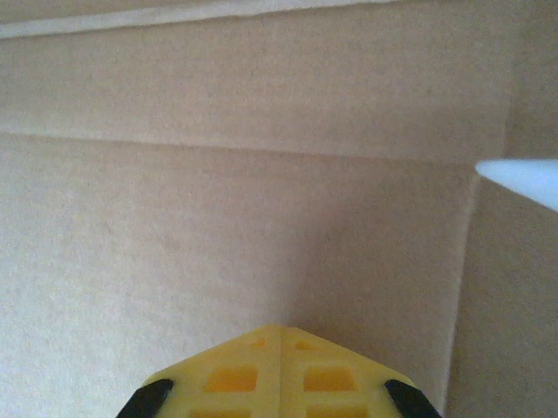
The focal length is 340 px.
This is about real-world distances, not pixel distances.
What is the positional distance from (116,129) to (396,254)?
11.0 cm

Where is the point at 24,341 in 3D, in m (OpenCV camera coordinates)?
(-0.102, 0.052, 0.136)

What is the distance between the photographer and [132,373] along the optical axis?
117 millimetres

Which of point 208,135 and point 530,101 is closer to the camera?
point 530,101

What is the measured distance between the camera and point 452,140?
0.089 meters

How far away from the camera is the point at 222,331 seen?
0.106 m

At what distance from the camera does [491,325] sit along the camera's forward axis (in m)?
0.082

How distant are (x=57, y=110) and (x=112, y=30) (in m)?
0.041

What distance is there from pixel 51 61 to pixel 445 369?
0.187m

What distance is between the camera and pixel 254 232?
106 millimetres

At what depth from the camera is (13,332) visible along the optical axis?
139mm

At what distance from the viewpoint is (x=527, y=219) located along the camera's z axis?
0.081m

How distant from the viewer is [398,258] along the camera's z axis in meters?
0.091

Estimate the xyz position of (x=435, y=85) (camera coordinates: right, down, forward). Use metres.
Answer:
(0.042, -0.034, 0.092)

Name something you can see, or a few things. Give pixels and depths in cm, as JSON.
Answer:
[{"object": "cardboard panel", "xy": [219, 217], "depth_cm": 11.1}]

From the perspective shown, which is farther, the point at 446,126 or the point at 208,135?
the point at 208,135

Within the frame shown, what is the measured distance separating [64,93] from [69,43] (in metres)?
0.022
